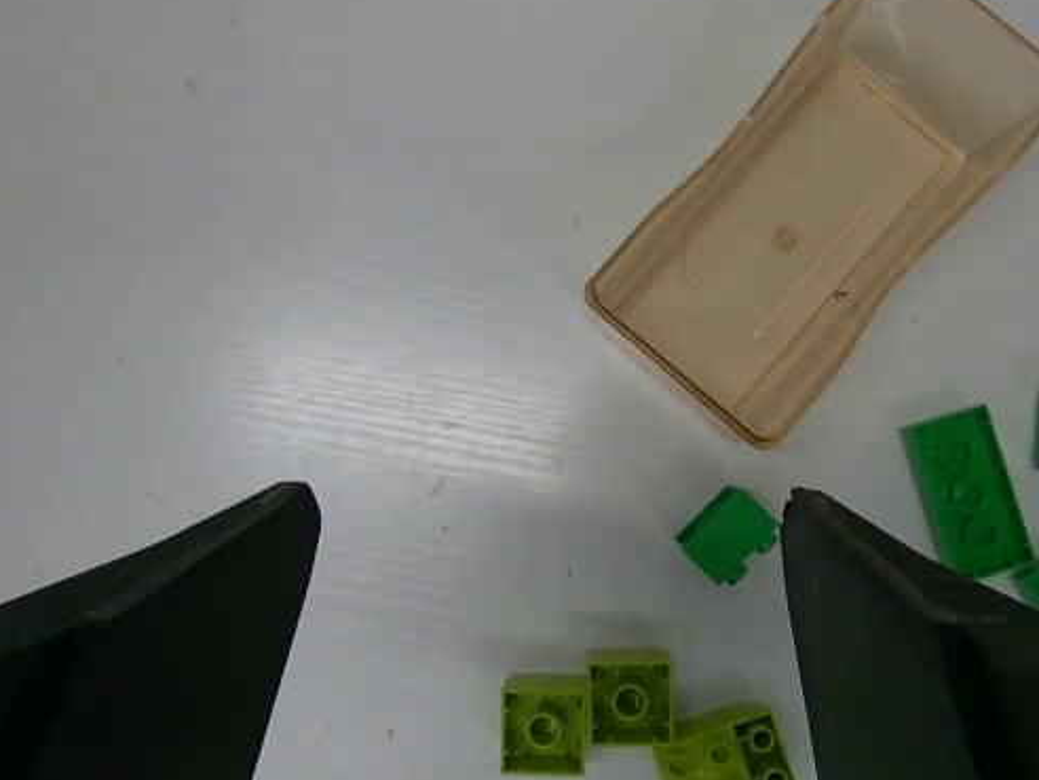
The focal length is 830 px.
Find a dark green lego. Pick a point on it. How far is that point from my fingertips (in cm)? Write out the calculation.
Where the fingertips would meet: at (534, 508), depth: about 14.9 cm
Dark green lego: at (733, 529), depth: about 29.7 cm
Forward = object depth - fingertip depth = 29.7 - 14.9 = 14.8 cm
Right of the fingertips: about 6.5 cm
Down from the fingertips: about 2.4 cm
Distance = sqrt(forward^2 + right^2 + down^2) = sqrt(14.8^2 + 6.5^2 + 2.4^2) = 16.3 cm
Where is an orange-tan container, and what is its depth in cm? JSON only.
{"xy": [913, 96], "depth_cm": 33.0}
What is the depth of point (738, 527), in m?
0.297
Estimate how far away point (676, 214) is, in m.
0.327
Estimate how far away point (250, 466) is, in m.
0.334
